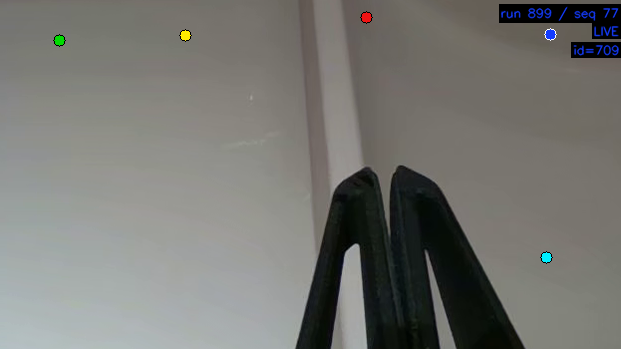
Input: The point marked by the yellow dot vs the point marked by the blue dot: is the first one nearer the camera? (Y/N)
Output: Y
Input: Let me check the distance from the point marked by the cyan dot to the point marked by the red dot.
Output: 7.6 in
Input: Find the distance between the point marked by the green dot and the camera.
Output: 16.0 in
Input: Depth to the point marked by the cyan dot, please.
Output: 15.4 in
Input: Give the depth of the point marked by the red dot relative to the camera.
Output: 16.9 in
